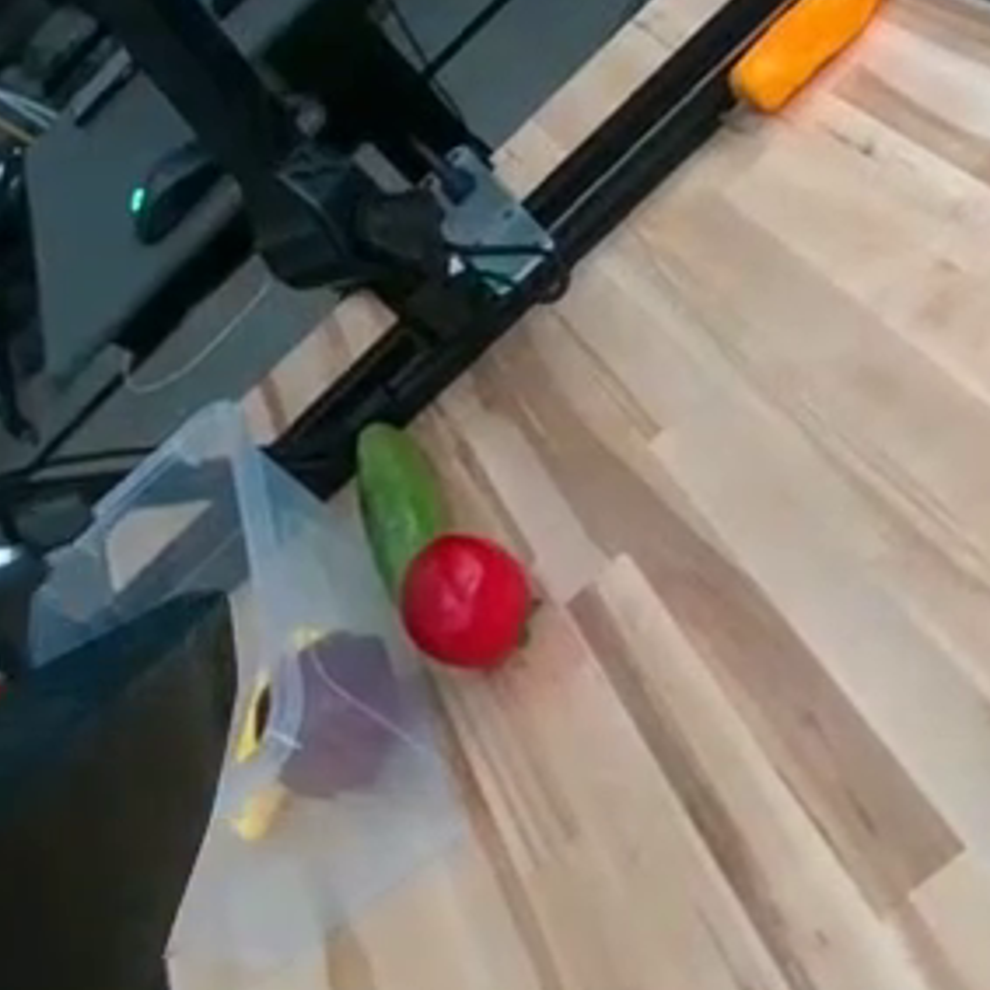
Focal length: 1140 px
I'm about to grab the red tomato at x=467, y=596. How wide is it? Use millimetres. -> 66
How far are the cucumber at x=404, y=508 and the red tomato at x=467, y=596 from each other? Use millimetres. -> 110
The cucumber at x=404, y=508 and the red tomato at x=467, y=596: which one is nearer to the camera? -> red tomato
